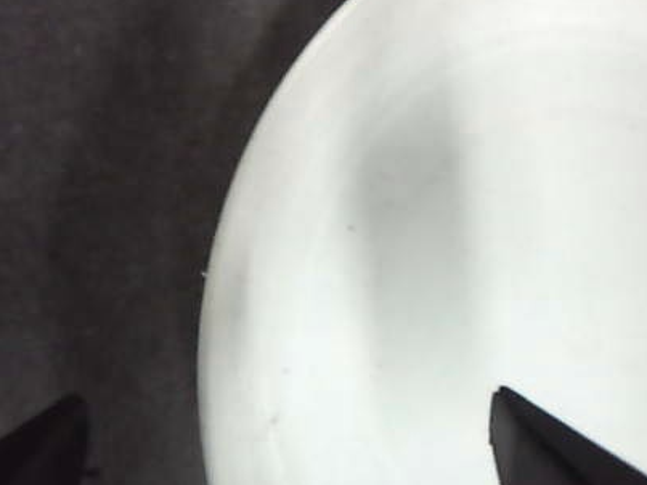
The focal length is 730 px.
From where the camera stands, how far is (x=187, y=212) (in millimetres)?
161

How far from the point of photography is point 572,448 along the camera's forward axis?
100 millimetres

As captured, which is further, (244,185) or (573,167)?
(573,167)

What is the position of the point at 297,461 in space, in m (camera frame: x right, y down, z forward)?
(-0.006, 0.048, 0.161)

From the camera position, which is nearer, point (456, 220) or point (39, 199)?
point (39, 199)

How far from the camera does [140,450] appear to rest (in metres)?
0.158

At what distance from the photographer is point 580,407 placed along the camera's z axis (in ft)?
0.612

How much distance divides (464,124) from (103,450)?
11.2cm

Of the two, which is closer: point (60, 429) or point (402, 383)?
point (60, 429)

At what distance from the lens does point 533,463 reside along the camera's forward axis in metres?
0.103

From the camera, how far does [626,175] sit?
19.2 cm

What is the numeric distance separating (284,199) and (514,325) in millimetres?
69

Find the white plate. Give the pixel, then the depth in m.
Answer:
(520,286), 0.183 m

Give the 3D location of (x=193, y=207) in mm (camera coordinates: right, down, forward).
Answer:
(-29, -8, 162)

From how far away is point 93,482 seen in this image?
155 mm

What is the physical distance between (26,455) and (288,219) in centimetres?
7.4

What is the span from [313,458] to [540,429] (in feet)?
0.226

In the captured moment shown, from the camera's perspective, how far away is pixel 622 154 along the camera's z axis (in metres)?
0.192
